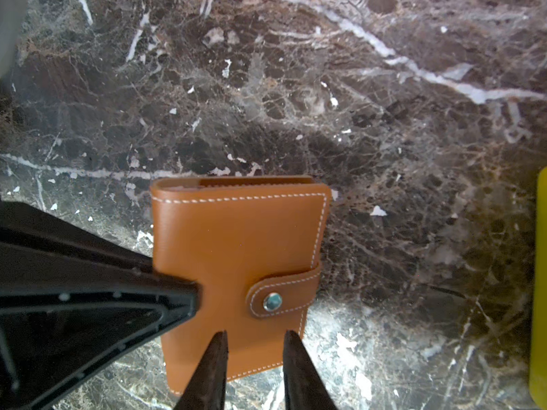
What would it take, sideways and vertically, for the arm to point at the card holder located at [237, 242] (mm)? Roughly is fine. Left 6 mm, up 33 mm
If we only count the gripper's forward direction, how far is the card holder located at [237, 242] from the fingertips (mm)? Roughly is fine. 21 mm
